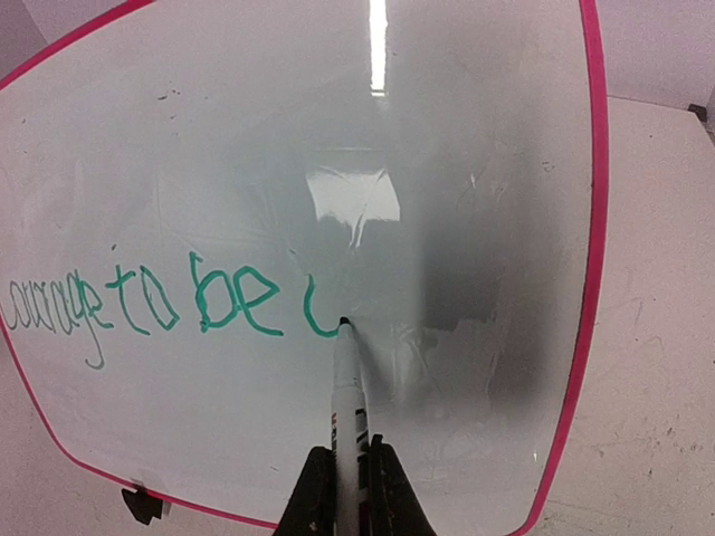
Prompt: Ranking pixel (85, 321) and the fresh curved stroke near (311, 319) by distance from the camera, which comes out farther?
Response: Pixel (85, 321).

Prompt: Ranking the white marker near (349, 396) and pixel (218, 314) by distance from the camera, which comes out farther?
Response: Pixel (218, 314).

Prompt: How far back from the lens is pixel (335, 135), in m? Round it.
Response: 0.12 m.

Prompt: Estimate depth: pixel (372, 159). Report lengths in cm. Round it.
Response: 12 cm.

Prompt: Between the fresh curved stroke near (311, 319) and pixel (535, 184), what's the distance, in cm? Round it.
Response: 9 cm.

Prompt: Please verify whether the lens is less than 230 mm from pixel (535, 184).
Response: Yes.

